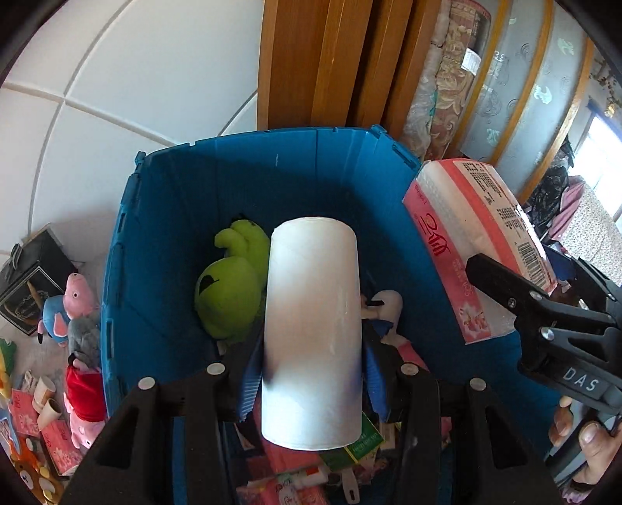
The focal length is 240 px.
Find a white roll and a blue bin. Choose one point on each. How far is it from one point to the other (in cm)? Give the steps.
White roll: at (311, 388), depth ≈ 8.3 cm
Blue bin: at (353, 176), depth ≈ 44.2 cm
Gap across the image ≈ 23.3 cm
Depth gap = 44.2 − 8.3 = 35.9 cm
Straight-line distance = √(gap across the image² + depth gap²) = √(23.3² + 35.9²) = 42.8 cm
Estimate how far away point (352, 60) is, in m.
0.380
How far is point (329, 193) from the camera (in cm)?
46.2
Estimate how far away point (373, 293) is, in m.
0.458
